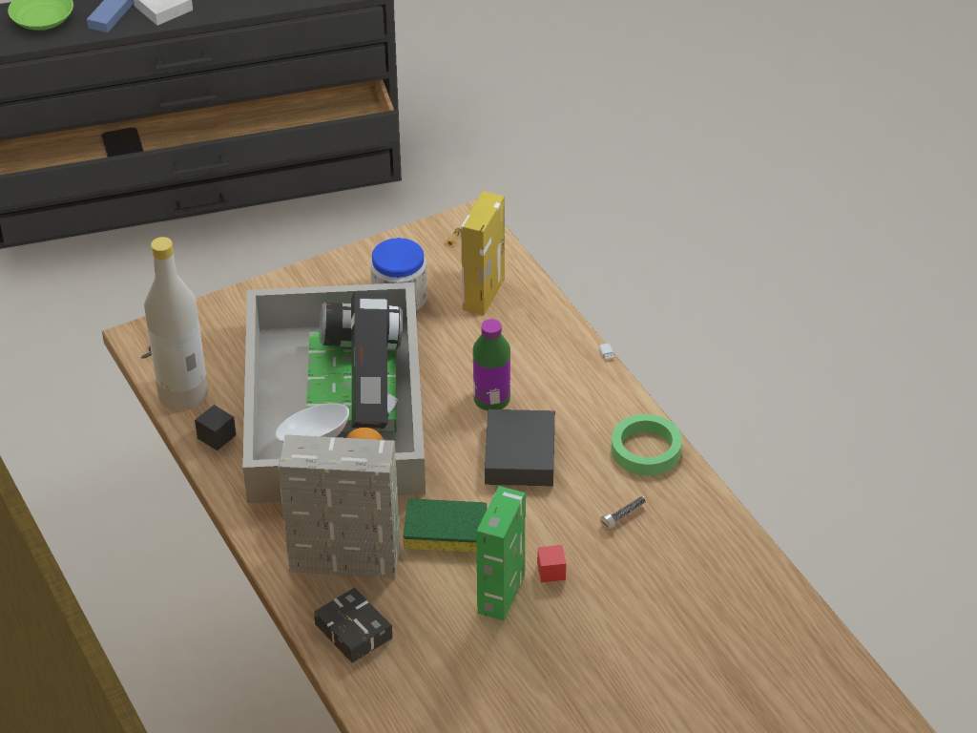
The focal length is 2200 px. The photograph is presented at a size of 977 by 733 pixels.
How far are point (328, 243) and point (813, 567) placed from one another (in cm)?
127.3

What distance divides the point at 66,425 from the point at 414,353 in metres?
1.127

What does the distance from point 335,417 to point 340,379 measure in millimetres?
97

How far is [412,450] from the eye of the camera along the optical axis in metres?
3.266

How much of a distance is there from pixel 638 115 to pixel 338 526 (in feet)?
6.809

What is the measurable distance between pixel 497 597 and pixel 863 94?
2.284 m

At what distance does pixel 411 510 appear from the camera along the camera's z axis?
3.146m

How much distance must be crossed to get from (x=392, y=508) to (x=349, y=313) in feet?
1.425

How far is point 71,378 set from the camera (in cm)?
428.1

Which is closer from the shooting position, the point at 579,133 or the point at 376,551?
the point at 376,551

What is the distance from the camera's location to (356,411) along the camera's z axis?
322.4 centimetres

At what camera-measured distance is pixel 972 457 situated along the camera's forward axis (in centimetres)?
411.4

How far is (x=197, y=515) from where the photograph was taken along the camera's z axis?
402.0cm

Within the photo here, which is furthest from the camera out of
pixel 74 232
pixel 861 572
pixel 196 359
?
pixel 74 232

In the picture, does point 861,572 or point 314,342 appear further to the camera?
point 861,572

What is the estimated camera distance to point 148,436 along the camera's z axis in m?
4.166

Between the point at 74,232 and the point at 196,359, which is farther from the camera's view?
the point at 74,232

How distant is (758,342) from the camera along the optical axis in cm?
434.4

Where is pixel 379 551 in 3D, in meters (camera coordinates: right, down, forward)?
(-0.152, 0.256, 3.052)

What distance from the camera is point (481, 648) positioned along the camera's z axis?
118.07 inches

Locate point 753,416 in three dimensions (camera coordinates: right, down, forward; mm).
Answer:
(506, 96, 4195)

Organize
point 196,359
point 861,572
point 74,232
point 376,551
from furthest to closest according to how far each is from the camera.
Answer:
point 74,232
point 861,572
point 196,359
point 376,551

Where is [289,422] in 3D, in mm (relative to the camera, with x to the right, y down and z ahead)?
(-295, 83, 3260)
